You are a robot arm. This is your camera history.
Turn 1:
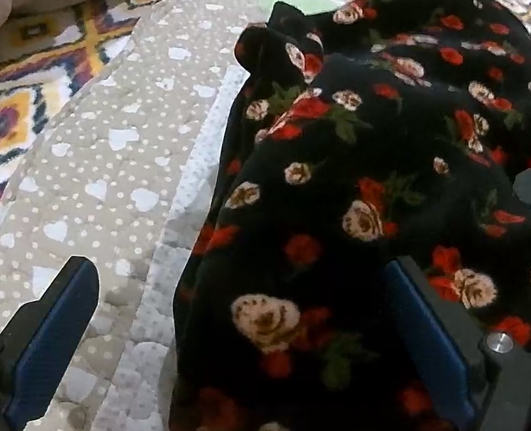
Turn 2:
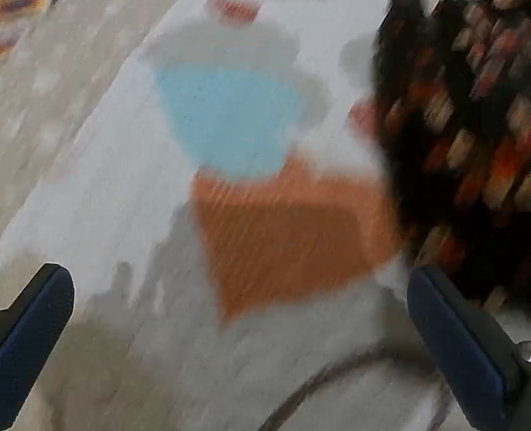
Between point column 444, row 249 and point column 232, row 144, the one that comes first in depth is point column 444, row 249.
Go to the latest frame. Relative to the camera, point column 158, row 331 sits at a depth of 16cm.
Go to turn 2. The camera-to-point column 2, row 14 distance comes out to 24cm.
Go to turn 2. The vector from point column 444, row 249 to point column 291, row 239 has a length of 8cm.
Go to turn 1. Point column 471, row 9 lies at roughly 21cm from the camera.
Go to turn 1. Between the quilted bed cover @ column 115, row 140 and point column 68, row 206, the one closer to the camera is point column 68, row 206.
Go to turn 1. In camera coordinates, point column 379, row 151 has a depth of 13cm.
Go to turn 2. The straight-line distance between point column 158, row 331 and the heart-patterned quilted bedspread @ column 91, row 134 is 11cm.
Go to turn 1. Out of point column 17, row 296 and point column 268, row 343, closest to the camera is point column 268, row 343.
